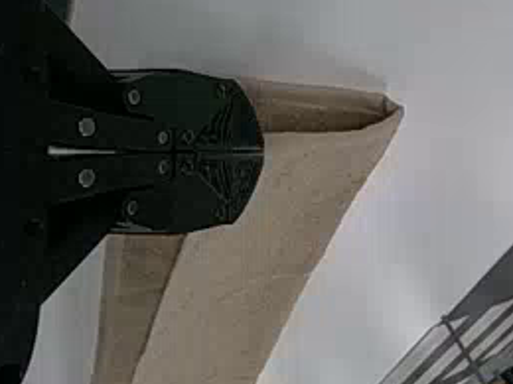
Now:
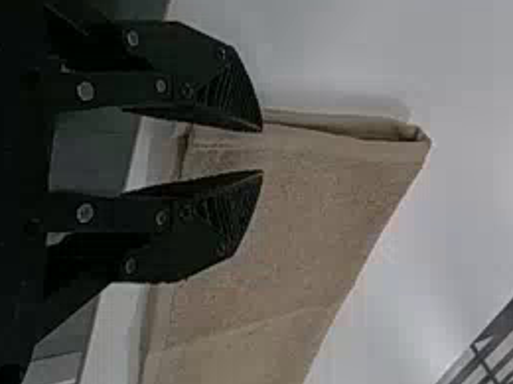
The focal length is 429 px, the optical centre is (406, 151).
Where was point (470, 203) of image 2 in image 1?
[432, 184]
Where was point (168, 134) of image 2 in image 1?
hidden
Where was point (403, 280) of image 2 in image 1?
[365, 259]
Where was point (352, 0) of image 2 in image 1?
out of view
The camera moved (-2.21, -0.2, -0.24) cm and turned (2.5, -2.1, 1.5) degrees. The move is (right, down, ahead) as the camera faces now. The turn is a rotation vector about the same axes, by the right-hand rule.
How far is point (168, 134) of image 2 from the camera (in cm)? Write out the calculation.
Match in image 1: hidden, so can't triangulate
Depth by eye ≈ 24.9 cm
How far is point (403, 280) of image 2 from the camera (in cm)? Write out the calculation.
Match in image 1: (365, 259)
Lens distortion: small
With the camera's turn undone = (365, 259) rotated by (-2.5, 2.1, -1.5) degrees = (384, 280)
Parallax in x = 384 - 403 = -19 px
Pixels from centre = 384 - 406 = -22 px
Depth = (focal length · move right - pixels from centre · move ahead) / parallax = (429 · (-2.21) - (-22) · (-0.24)) / (-19) = (-948.09 - 5.28) / (-19) = -953.37 / (-19) = 50.2 cm
